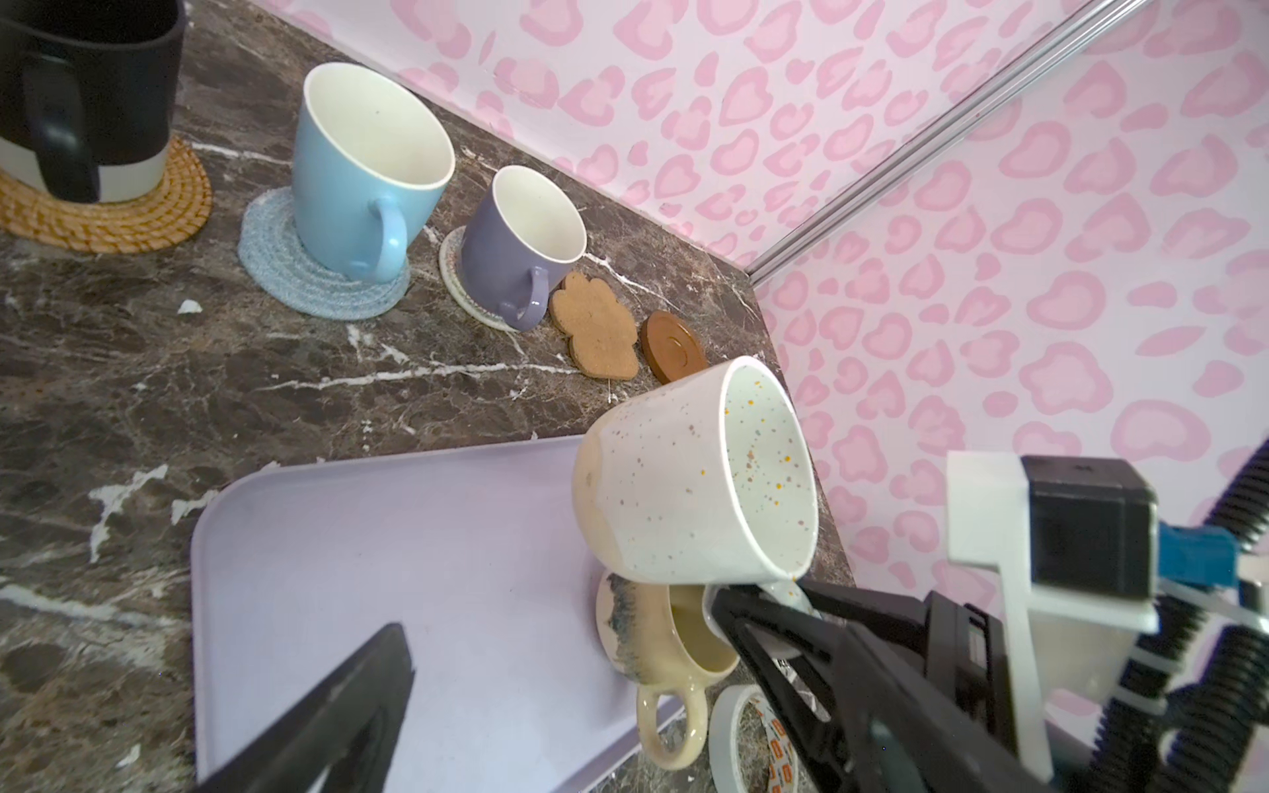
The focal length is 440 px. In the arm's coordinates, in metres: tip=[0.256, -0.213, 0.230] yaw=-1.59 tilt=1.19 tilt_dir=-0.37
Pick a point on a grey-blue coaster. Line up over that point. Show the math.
Grey-blue coaster: at (288, 273)
Going straight down, the gripper lands at: (341, 693)
Error right in the image ~ -0.102 m
Error up in the image ~ 0.221 m
Image right, in the arm's axes = (cos(yaw), sin(yaw)) = (cos(-1.59), sin(-1.59)) = (-0.019, -1.000)
Image up, in the arm's axes = (-sin(yaw), cos(yaw)) = (1.000, -0.019)
Move = error right * image right + error up * image up = -0.102 * (-0.019, -1.000) + 0.221 * (1.000, -0.019) = (0.223, 0.098) m
Goal = tip + move = (0.256, -0.213) + (0.223, 0.098) = (0.479, -0.115) m
Distance to move = sqrt(0.223**2 + 0.098**2) = 0.244 m
Lined up before moving (within 0.02 m)? 0.244 >= 0.02, so no
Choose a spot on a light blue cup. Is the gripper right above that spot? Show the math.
Light blue cup: at (403, 155)
Going straight down, the gripper lands at: (341, 693)
Error right in the image ~ -0.070 m (measured parallel to the ground, though from here the point appears right of the landing spot)
Error up in the image ~ 0.293 m
Image right, in the arm's axes = (cos(yaw), sin(yaw)) = (cos(-1.59), sin(-1.59)) = (-0.019, -1.000)
Image up, in the arm's axes = (-sin(yaw), cos(yaw)) = (1.000, -0.019)
Move = error right * image right + error up * image up = -0.070 * (-0.019, -1.000) + 0.293 * (1.000, -0.019) = (0.294, 0.064) m
Goal = tip + move = (0.256, -0.213) + (0.294, 0.064) = (0.550, -0.149) m
Distance to move = sqrt(0.294**2 + 0.064**2) = 0.301 m
Lined up (within 0.02 m)? 0.301 >= 0.02, so no
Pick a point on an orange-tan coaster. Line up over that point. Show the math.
Orange-tan coaster: at (597, 323)
Going straight down, the gripper lands at: (341, 693)
Error right in the image ~ 0.151 m
Error up in the image ~ 0.321 m
Image right, in the arm's axes = (cos(yaw), sin(yaw)) = (cos(-1.59), sin(-1.59)) = (-0.019, -1.000)
Image up, in the arm's axes = (-sin(yaw), cos(yaw)) = (1.000, -0.019)
Move = error right * image right + error up * image up = 0.151 * (-0.019, -1.000) + 0.321 * (1.000, -0.019) = (0.318, -0.157) m
Goal = tip + move = (0.256, -0.213) + (0.318, -0.157) = (0.574, -0.370) m
Distance to move = sqrt(0.318**2 + (-0.157)**2) = 0.355 m
Lined up before moving (within 0.02 m)? 0.355 >= 0.02, so no
